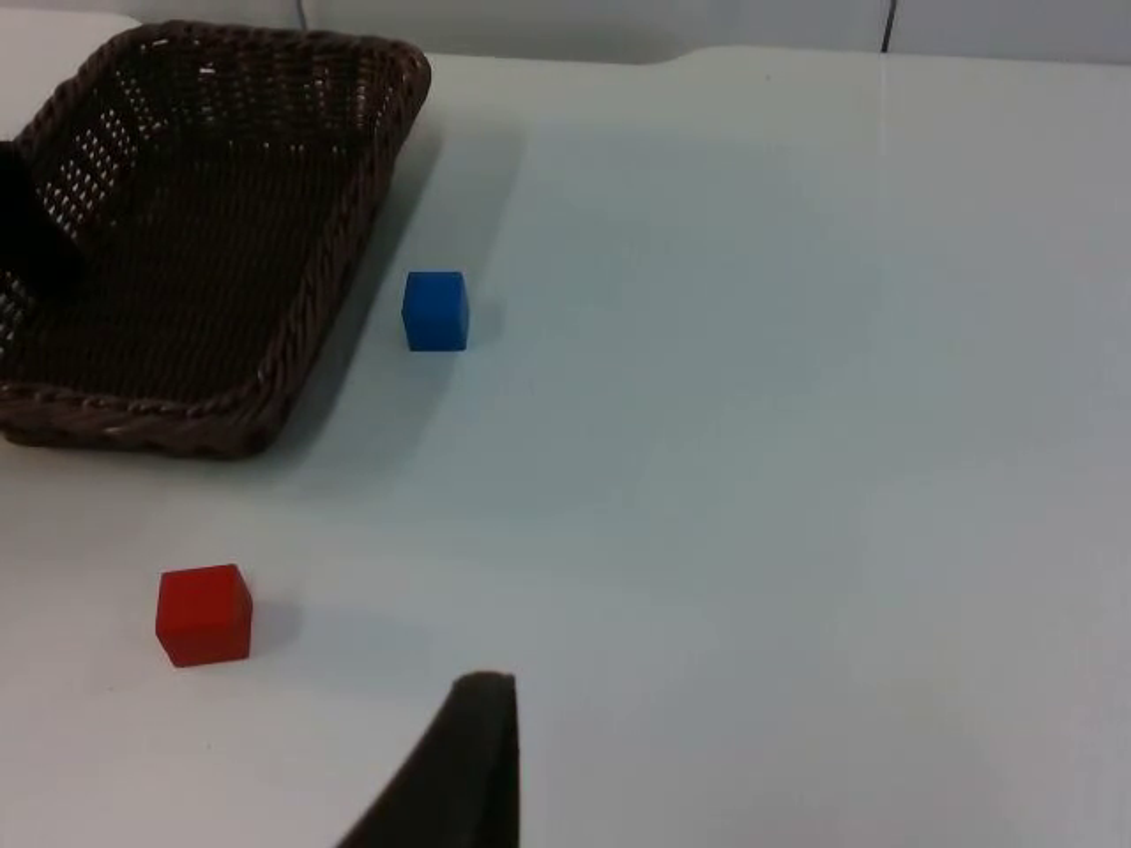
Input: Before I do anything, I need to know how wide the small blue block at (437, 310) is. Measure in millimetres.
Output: 34
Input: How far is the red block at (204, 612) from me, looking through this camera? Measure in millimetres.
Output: 419
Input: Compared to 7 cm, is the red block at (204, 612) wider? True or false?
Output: false
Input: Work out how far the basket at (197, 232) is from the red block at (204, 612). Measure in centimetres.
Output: 26.6
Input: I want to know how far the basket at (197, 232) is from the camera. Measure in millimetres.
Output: 600
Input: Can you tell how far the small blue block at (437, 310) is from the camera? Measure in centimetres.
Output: 52.7
